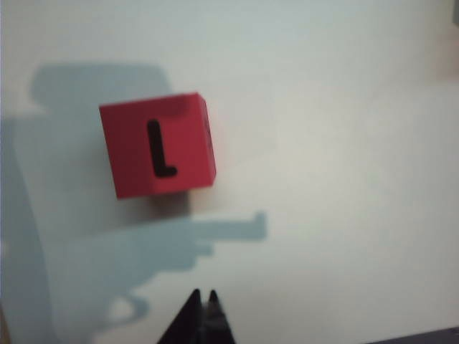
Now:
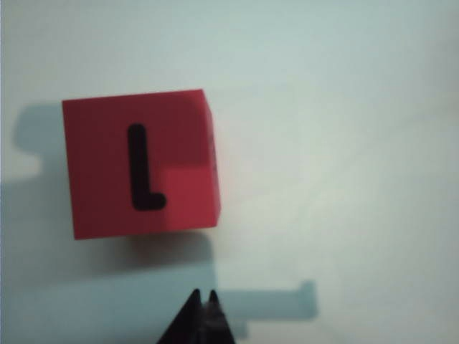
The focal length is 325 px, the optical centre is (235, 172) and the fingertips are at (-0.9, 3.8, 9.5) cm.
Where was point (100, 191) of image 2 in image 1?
[133, 168]
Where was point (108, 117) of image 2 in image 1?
[132, 117]
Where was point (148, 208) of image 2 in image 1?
[165, 176]
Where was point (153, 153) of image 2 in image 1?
[167, 140]
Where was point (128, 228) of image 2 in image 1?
[153, 191]
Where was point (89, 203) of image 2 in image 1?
[126, 176]
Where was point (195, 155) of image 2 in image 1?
[194, 138]
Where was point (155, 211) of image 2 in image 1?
[170, 178]
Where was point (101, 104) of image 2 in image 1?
[127, 109]
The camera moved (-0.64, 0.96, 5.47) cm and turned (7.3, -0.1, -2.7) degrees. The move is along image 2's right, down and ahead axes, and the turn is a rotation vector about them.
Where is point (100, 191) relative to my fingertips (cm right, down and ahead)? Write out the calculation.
In image 1: (133, 168)
Lens distortion: small
Corrected for the turn = (133, 168) rotated by (-7.3, 0.1, 2.7) degrees = (132, 205)
Shift in x = 132 - 100 = 32 px
Pixels from centre = 132 - 235 = -103 px
Depth = (focal length · move right - pixels from centre · move ahead) / shift = (325 · (-0.64) - (-103) · 5.47) / 32 = (-208 - (-563.41)) / 32 = 355.41 / 32 = 11.1 cm
Right of the camera = (x - centre x) · depth / focal length = (100 - 235) · 11.1 / 325 = -4.6 cm
Down from the camera = (y - centre y) · depth / focal length = (191 - 172) · 11.1 / 325 = 0.6 cm
Offset = (right, down, depth) - fingertips = (-4.6, 0.6, 11.1) - (-0.9, 3.8, 9.5) = (-3.7, -3.2, 1.6) cm
Between the fingers? no
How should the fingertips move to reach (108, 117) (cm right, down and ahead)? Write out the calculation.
In image 1: (132, 117)
Lens distortion: small
Corrected for the turn = (132, 117) rotated by (-7.3, 0.1, 2.7) degrees = (136, 154)
Shift in y = 154 - 117 = 37 px
Pixels from centre = 154 - 172 = -18 px
Depth = (focal length · move down - pixels from centre · move ahead) / shift = (325 · 0.96 - (-18) · 5.47) / 37 = (312 - (-98.46)) / 37 = 410.46 / 37 = 11.1 cm
Right of the camera = (x - centre x) · depth / focal length = (108 - 235) · 11.1 / 325 = -4.3 cm
Down from the camera = (y - centre y) · depth / focal length = (117 - 172) · 11.1 / 325 = -1.9 cm
Offset = (right, down, depth) - fingertips = (-4.3, -1.9, 11.1) - (-0.9, 3.8, 9.5) = (-3.4, -5.7, 1.6) cm
Between the fingers? no
